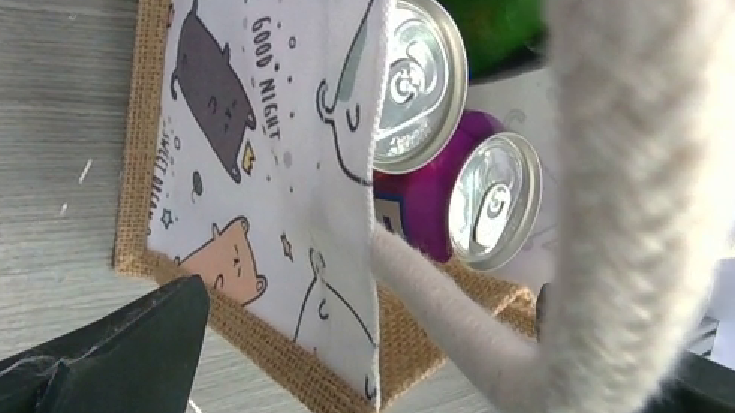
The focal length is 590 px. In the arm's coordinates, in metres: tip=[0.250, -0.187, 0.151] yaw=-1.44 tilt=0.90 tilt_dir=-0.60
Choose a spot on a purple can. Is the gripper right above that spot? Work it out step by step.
Purple can: pixel (413, 199)
Where the gripper would land: (279, 250)
Error right in the picture ≈ 0.050 m
Error up in the picture ≈ 0.012 m
Picture right, in the arm's axes = (cos(yaw), sin(yaw)) = (cos(-1.44), sin(-1.44)) = (0.130, -0.991)
Picture up, in the arm's axes = (-sin(yaw), cos(yaw)) = (0.991, 0.130)
Move = error right · picture right + error up · picture up = 0.050 · (0.130, -0.991) + 0.012 · (0.991, 0.130) = (0.018, -0.048) m
New position = tip + move = (0.250, -0.187) + (0.018, -0.048) = (0.268, -0.235) m
Length of the move = √(0.018² + (-0.048)²) = 0.051 m
Lined up (within 0.02 m)? 0.051 ≥ 0.02, so no
